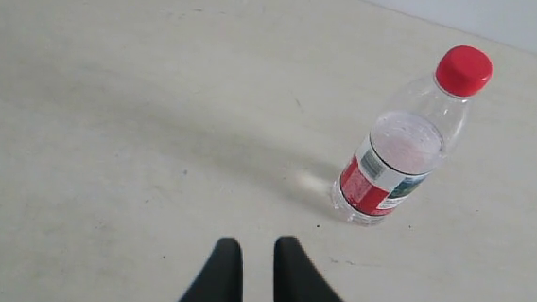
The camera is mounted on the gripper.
**Looking down from my wrist, is the bottle off to my left?**
no

**How far is the bottle from where the picture was taken (cm)?**
~36.2 cm

